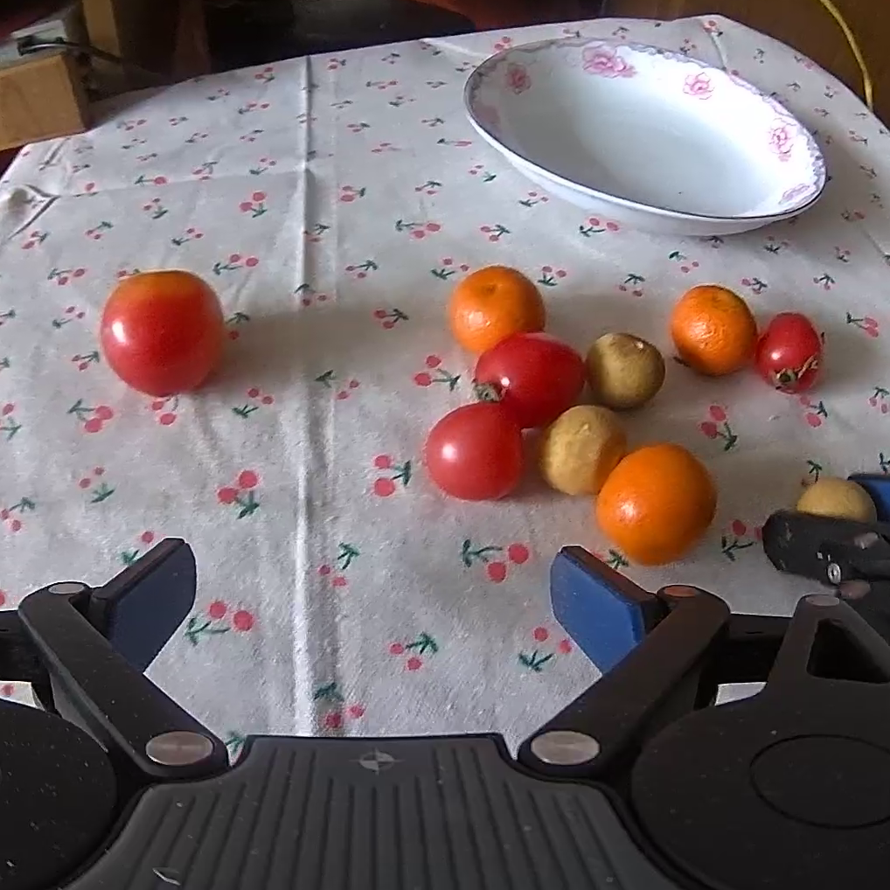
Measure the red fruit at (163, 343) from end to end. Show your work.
Physical size ≈ 4.1 cm
Edge pixels: (151, 272), (173, 393)
Size in the image = sqrt((173 - 151)^2 + (393 - 272)^2) = 123 px
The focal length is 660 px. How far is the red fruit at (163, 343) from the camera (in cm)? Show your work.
Depth = focal length * physical size / size in the image = 660 * 4.1 / 123 = 22.0 cm
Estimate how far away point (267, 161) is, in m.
0.32
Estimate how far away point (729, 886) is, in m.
0.04
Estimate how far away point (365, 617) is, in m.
0.17
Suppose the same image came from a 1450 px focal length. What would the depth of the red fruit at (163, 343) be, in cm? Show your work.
Depth = focal length * physical size / size in the image = 1450 * 4.1 / 123 = 48.3 cm
